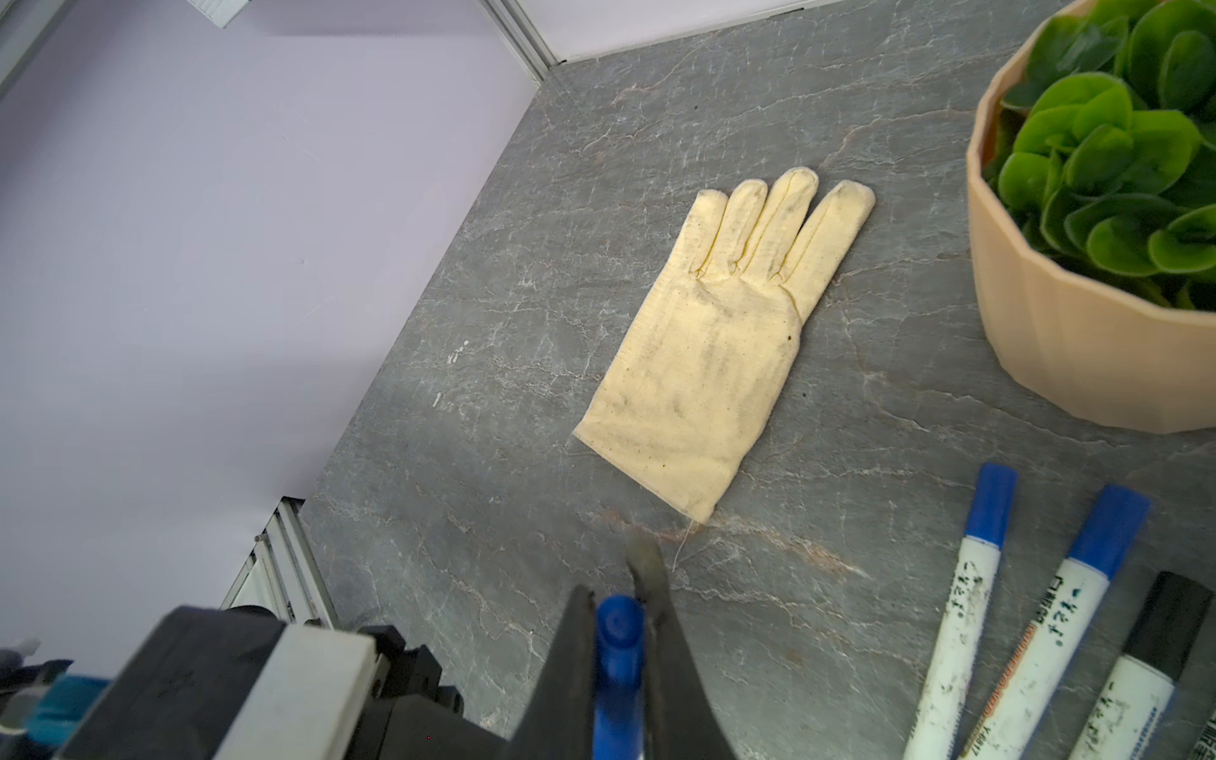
1. Suppose someone mistakenly exchanged the positions of the cream cloth glove and the blue cap at <998, 479>. Would the blue cap at <998, 479> end up on the right or left of the cream cloth glove from this camera's view?
left
2. Is it true or false that the blue cap at <998, 479> lies on the side of the cream cloth glove opposite the right?
false
3. Would the cream cloth glove need a longer hook than the blue cap at <998, 479> to pull it in to the camera?
yes
4. Does the cream cloth glove fail to be farther from the camera than the blue cap at <998, 479>?
no
